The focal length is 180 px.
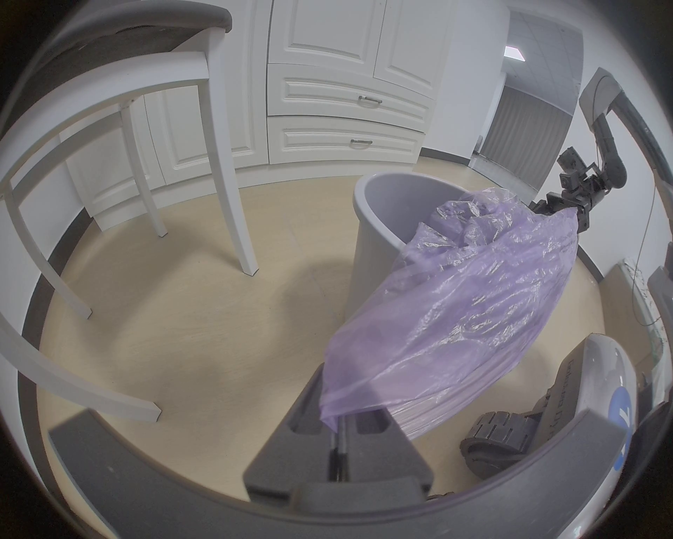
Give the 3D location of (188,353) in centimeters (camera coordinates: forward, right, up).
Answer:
(24.5, -25.8, -14.5)

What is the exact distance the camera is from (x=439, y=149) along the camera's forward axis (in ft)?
4.997

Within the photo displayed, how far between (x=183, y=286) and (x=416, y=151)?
1.157m

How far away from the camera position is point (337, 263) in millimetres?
428

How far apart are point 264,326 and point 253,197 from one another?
0.505 m

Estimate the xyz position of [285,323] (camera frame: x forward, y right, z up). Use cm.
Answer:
(31.4, -9.2, -9.5)

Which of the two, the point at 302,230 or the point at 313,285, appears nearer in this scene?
the point at 313,285

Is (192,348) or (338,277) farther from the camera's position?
(338,277)

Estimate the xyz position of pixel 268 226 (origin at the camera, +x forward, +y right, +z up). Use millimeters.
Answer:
(496, -194, 125)

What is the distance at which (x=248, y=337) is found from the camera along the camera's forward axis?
0.941 ft

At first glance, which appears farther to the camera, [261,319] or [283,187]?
[283,187]

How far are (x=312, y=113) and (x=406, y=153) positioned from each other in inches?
21.53

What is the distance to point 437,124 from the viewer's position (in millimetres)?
1287

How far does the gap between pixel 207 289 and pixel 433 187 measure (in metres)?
0.448

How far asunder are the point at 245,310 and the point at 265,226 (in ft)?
0.880

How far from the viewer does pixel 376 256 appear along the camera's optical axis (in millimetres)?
129

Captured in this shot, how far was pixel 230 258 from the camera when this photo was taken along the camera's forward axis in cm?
40.1

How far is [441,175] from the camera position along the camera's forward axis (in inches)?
45.71

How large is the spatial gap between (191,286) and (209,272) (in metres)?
0.051

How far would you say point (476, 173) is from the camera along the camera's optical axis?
5.358 feet

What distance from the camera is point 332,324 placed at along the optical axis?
0.323m

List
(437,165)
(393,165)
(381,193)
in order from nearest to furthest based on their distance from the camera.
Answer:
1. (381,193)
2. (393,165)
3. (437,165)

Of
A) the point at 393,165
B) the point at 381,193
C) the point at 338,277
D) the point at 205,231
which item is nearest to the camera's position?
the point at 381,193
